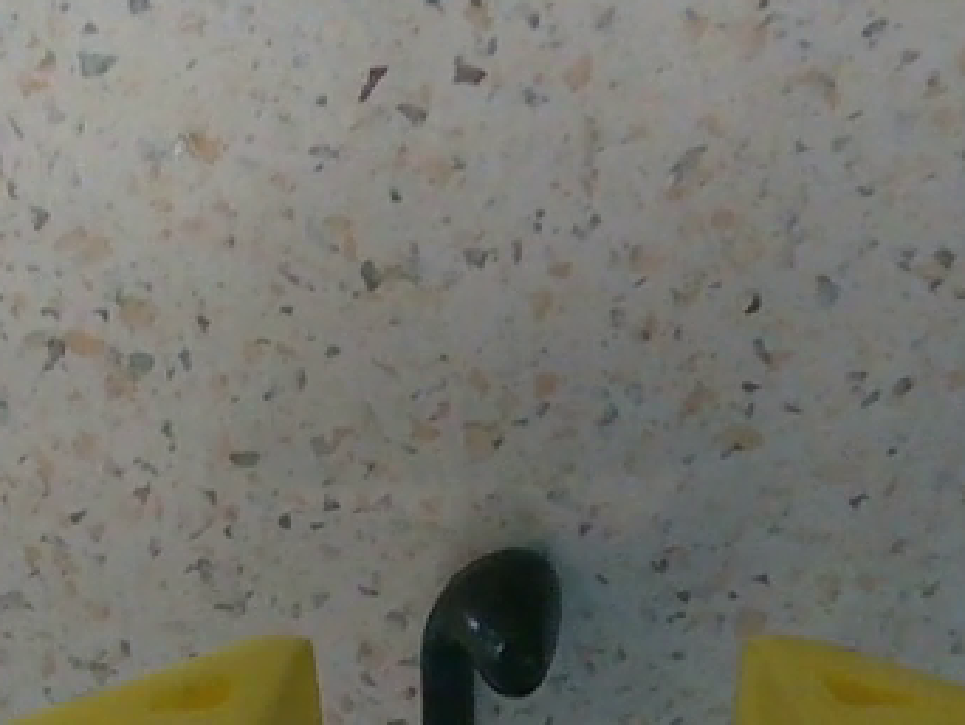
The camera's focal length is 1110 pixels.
Question: Tell me the sideways distance I'd have to cover to line up with the tiny dark earbud. Measure in millimeters.
Answer: 3 to the left

Question: would 50 millimetres of forward travel leave the gripper short of the tiny dark earbud
Answer: No.

